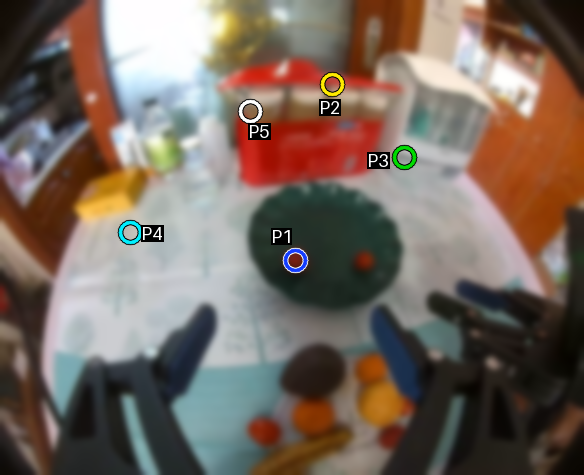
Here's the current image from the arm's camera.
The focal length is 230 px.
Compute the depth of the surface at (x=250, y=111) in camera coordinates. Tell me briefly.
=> Estimated at 29.0 cm.
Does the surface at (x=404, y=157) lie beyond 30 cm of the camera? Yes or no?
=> Yes
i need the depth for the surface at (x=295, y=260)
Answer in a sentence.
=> I'd estimate 29.6 cm.
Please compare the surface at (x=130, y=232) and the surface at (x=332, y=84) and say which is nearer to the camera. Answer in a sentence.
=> That would be the surface at (x=332, y=84).
